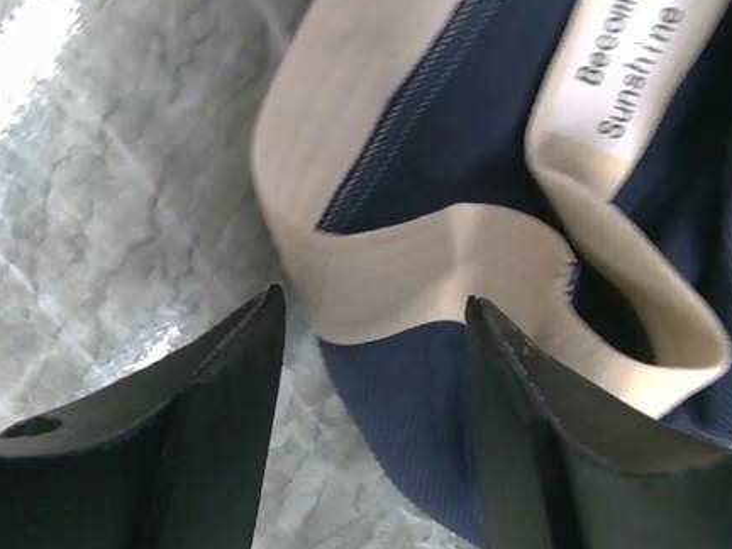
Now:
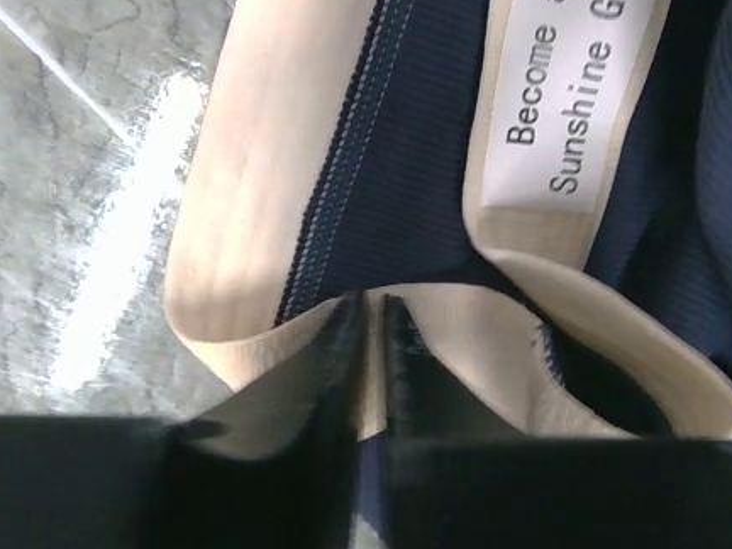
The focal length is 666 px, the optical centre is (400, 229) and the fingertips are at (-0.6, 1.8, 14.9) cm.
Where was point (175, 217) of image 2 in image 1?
[271, 73]
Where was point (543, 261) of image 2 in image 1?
[585, 191]
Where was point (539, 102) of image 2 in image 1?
[612, 49]
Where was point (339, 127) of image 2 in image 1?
[449, 25]
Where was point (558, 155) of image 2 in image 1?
[610, 101]
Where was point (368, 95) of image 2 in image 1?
[482, 3]
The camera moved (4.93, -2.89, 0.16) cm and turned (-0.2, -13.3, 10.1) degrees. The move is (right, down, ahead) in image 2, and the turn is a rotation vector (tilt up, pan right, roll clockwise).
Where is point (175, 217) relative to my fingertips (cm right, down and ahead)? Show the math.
In image 1: (271, 73)
Lens distortion: small
With the camera's turn undone = (271, 73) rotated by (0.2, 13.3, -10.1) degrees = (401, 85)
Parallax in x = 401 - 175 = 226 px
Pixels from centre = 401 - 400 = 1 px
Depth = (focal length × move right - pixels from centre × move ahead) / parallax = (666 × 4.93 - 1 × 0.16) / 226 = (3283.38 - 0.16) / 226 = 3283.22 / 226 = 14.5 cm
Right of the camera = (x - centre x) × depth / focal length = (175 - 400) × 14.5 / 666 = -4.9 cm
Down from the camera = (y - centre y) × depth / focal length = (217 - 229) × 14.5 / 666 = -0.3 cm
Offset = (right, down, depth) - fingertips = (-4.9, -0.3, 14.5) - (-0.6, 1.8, 14.9) = (-4.3, -2.1, -0.4) cm
Between the fingers? maybe
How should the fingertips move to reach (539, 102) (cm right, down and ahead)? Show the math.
In image 1: (612, 49)
Lens distortion: small
With the camera's turn undone = (612, 49) rotated by (0.2, 13.3, -10.1) degrees = (758, -25)
Parallax in x = 758 - 539 = 219 px
Pixels from centre = 758 - 400 = 358 px
Depth = (focal length × move right - pixels from centre × move ahead) / parallax = (666 × 4.93 - 358 × 0.16) / 219 = (3283.38 - 57.28) / 219 = 3226.1 / 219 = 14.7 cm
Right of the camera = (x - centre x) × depth / focal length = (539 - 400) × 14.7 / 666 = 3.1 cm
Down from the camera = (y - centre y) × depth / focal length = (102 - 229) × 14.7 / 666 = -2.8 cm
Offset = (right, down, depth) - fingertips = (3.1, -2.8, 14.7) - (-0.6, 1.8, 14.9) = (3.7, -4.6, -0.2) cm
Between the fingers? no
